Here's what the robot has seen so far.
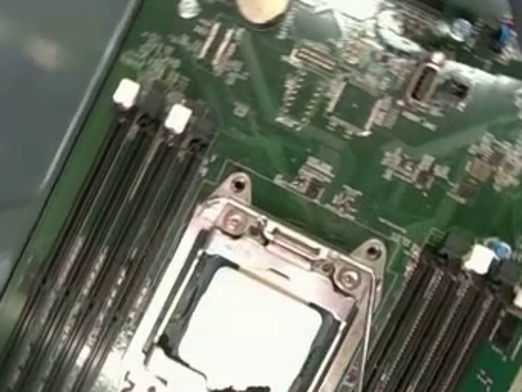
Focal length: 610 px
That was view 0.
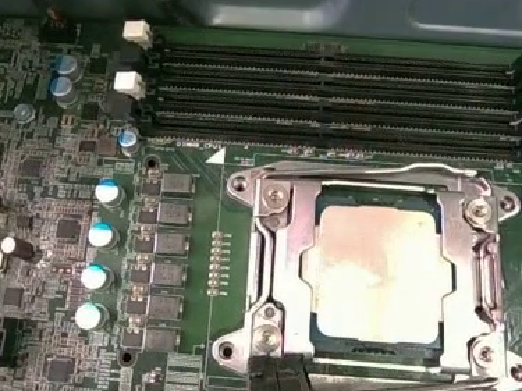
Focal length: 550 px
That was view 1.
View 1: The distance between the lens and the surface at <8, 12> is 21 cm.
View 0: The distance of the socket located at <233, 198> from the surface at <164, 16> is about 7 cm.
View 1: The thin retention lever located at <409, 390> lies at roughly 18 cm from the camera.
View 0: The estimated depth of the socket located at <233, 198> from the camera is 23 cm.
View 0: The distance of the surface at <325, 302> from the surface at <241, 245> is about 4 cm.
